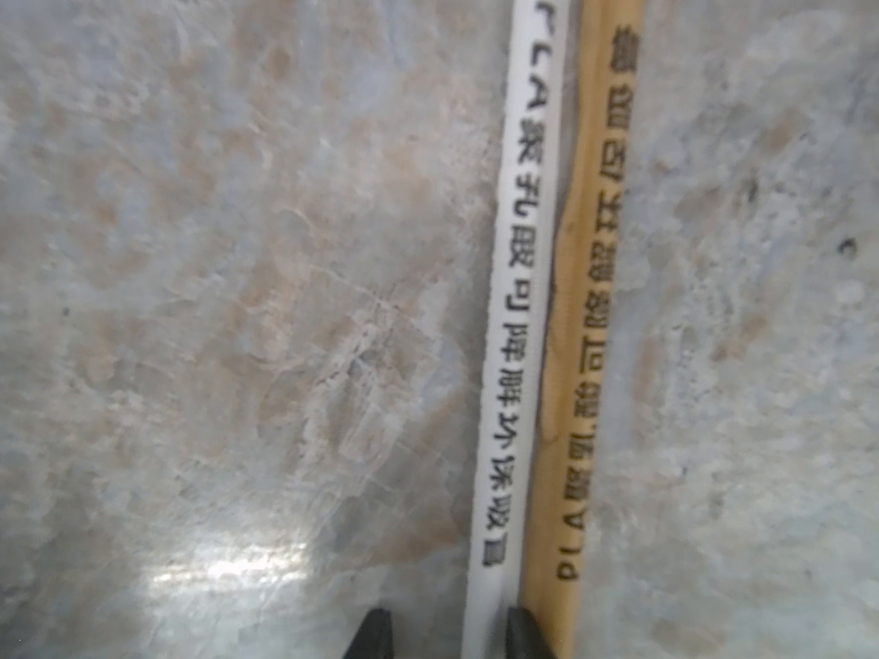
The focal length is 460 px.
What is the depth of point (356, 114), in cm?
7.9
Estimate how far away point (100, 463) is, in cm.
8.9
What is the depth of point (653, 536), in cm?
9.6
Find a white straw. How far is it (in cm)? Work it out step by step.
Pixel: (520, 323)
Edge pixels: (482, 370), (539, 375)
Apparent size = sqrt((539 - 482)**2 + (375 - 370)**2) = 57 px
Actual size ~ 1.1 cm
Depth = focal length * actual size / apparent size = 460 * 1.1 / 57 = 8.9 cm
